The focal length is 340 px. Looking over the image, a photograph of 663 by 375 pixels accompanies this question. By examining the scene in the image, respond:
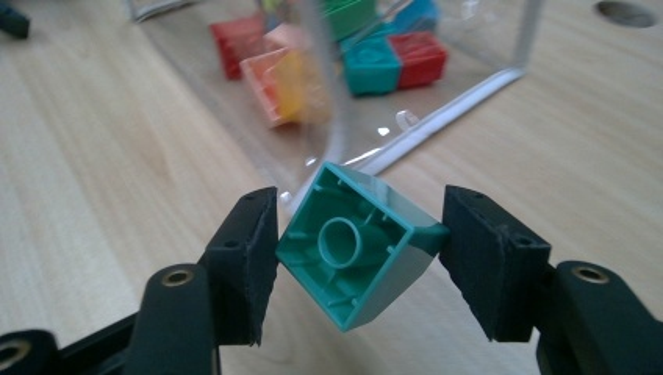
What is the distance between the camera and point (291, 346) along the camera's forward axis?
0.454 ft

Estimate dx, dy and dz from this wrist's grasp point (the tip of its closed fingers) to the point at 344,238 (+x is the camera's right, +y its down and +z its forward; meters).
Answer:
(-0.005, 0.006, -0.024)

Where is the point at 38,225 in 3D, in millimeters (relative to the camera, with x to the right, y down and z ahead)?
(-146, 19, 169)

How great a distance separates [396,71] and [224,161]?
0.120 metres

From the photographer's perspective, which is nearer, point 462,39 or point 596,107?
point 596,107

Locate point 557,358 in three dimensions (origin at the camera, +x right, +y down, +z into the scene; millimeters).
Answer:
(42, 32, 63)

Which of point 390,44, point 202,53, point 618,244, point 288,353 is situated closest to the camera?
point 288,353

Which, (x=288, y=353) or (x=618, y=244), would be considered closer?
(x=288, y=353)

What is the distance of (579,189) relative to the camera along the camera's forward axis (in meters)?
0.187

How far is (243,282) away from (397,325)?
9.6 centimetres

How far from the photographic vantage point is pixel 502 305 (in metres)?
0.071

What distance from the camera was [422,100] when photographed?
227 mm

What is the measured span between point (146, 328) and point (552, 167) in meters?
0.215

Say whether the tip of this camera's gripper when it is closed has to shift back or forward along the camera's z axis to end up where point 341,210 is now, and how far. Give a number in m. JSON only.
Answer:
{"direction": "back", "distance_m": 0.021}

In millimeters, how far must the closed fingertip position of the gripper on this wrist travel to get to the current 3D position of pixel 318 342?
65

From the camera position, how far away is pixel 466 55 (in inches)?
10.21

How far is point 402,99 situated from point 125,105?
182 millimetres

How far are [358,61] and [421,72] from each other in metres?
0.041

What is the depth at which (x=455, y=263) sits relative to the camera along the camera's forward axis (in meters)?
0.089

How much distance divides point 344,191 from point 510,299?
0.147 ft

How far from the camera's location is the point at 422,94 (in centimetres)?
23.1

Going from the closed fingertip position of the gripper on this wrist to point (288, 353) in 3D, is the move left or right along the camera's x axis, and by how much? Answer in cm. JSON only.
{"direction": "left", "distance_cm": 2.6}

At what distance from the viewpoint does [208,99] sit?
225mm

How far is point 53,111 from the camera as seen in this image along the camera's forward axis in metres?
0.216

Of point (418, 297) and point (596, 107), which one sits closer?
point (418, 297)

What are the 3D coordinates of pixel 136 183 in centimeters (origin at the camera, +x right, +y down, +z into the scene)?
(-10.6, -0.2, 18.5)

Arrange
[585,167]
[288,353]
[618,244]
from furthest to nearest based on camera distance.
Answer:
[585,167] > [618,244] > [288,353]
